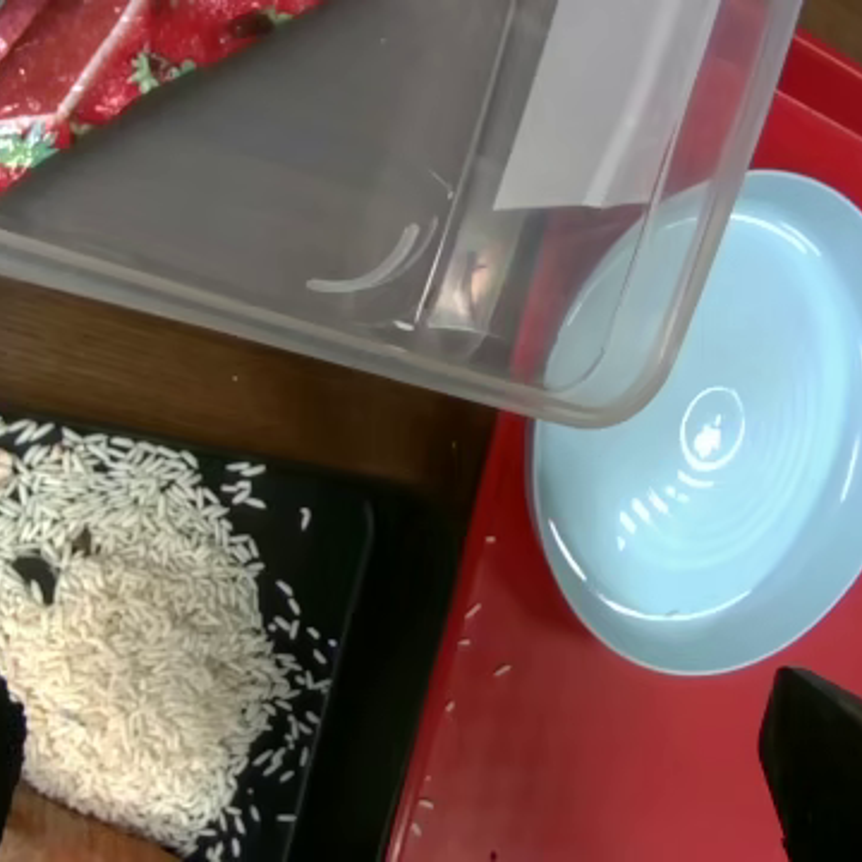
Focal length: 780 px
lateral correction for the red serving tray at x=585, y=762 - right
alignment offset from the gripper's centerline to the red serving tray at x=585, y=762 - right: 7.7 cm, down: 17.8 cm
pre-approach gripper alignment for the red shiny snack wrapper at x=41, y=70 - left: 8.1 cm, up: 6.9 cm
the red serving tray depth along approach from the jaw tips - 14.6 cm
